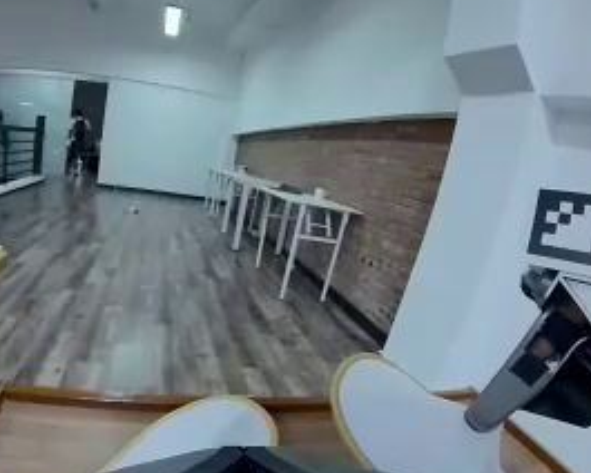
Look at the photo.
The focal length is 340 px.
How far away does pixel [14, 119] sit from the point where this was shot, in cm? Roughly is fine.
Close to 455 cm.
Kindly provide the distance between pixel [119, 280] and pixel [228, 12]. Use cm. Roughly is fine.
Around 448 cm.
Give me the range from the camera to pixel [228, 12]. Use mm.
About 4639 mm.
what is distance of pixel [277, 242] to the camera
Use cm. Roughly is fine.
About 383 cm from the camera.
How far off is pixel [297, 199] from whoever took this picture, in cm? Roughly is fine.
The camera is 248 cm from pixel [297, 199].
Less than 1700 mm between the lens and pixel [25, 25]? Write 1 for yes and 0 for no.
0
